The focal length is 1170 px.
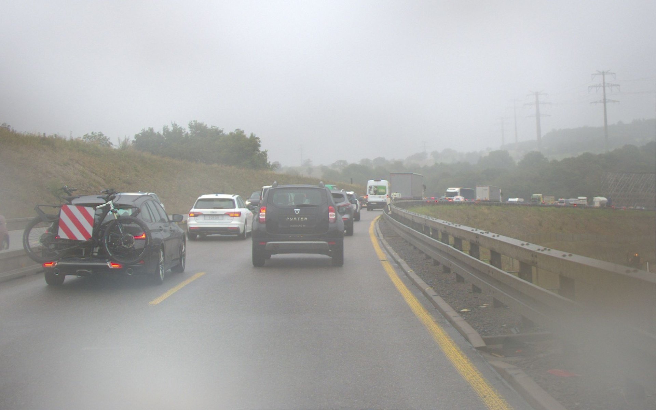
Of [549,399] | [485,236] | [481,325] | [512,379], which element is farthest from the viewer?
[485,236]

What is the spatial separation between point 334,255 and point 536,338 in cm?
1108

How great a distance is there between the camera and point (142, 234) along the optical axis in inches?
661

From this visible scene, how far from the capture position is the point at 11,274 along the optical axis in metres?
19.1

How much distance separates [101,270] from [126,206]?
97cm

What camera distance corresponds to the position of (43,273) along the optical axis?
1657 cm

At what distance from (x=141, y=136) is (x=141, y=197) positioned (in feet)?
7.65

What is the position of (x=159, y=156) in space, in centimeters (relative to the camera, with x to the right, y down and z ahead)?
(-239, -63, 1679)

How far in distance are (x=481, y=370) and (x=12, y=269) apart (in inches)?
441

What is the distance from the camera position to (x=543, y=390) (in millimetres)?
8349

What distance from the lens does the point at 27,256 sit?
16.5 metres

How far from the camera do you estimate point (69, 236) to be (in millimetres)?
16604

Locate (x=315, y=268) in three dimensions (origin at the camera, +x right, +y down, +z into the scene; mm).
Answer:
(-190, 1269, 22182)

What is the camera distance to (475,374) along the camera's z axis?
9.70 meters

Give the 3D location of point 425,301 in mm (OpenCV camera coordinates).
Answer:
(1374, 1365, 16058)

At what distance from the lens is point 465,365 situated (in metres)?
10.3

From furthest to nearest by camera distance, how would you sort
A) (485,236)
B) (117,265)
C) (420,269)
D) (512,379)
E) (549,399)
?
1. (420,269)
2. (117,265)
3. (485,236)
4. (512,379)
5. (549,399)

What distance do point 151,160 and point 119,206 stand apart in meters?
0.82

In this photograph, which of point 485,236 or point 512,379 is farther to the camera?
point 485,236

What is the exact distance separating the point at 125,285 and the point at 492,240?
5469 mm

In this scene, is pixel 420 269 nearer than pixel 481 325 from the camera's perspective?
No

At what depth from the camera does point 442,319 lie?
533 inches

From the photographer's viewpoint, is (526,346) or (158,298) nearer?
(526,346)
